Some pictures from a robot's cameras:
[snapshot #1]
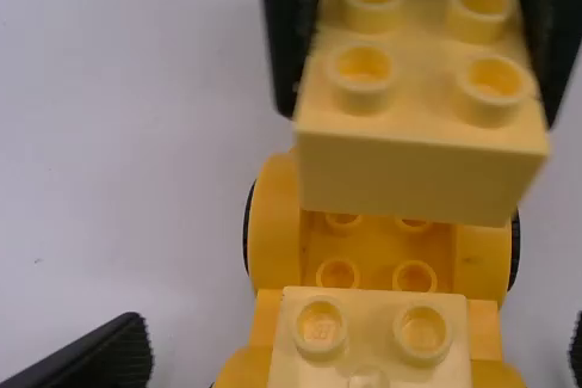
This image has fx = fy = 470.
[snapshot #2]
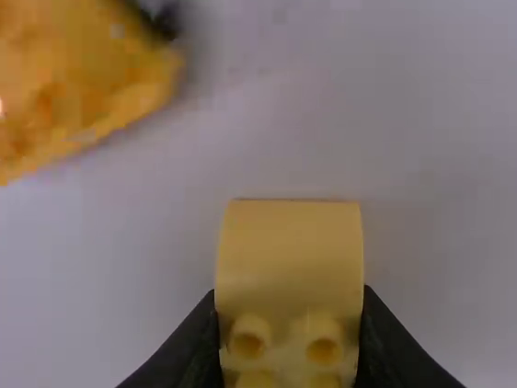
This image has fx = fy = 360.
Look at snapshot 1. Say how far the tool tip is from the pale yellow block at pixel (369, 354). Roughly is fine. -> about 2 centimetres
